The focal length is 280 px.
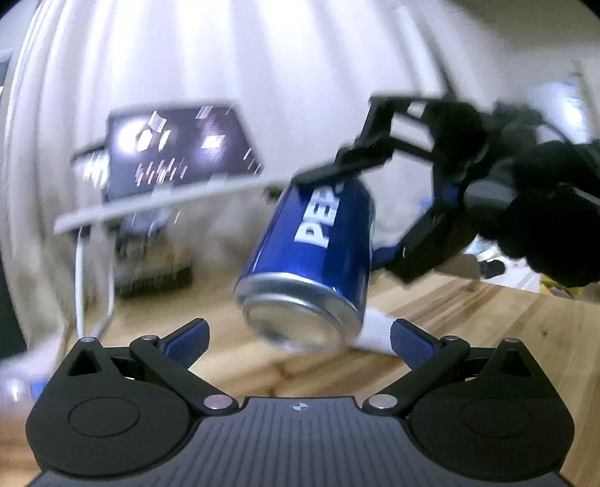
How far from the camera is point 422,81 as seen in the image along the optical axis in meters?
0.958

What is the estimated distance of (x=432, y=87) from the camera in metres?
0.982

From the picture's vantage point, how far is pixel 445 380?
71 millimetres

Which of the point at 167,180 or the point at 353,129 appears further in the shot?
the point at 353,129

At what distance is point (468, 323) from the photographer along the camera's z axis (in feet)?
0.900

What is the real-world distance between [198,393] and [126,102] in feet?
2.625

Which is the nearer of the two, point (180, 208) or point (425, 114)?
point (425, 114)

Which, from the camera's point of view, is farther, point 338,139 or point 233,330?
point 338,139

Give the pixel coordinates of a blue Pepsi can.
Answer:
[315, 255]

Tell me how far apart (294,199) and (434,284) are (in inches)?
13.89

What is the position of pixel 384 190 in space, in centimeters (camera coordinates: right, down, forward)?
(28.7, -21.2, 90.6)

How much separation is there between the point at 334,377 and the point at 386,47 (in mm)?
1189

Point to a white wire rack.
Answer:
[80,281]

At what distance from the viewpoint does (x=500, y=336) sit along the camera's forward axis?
0.228 meters

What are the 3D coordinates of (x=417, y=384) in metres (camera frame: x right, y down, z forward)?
(0.033, 0.036, 0.066)

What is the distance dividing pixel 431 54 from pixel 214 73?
1039 mm

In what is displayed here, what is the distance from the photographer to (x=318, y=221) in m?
0.140

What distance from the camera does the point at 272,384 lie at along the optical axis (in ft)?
0.800

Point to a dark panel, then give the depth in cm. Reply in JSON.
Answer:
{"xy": [180, 149], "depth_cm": 38.4}

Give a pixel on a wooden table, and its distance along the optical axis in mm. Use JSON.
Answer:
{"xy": [487, 337], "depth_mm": 236}

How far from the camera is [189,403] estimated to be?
5.9 centimetres
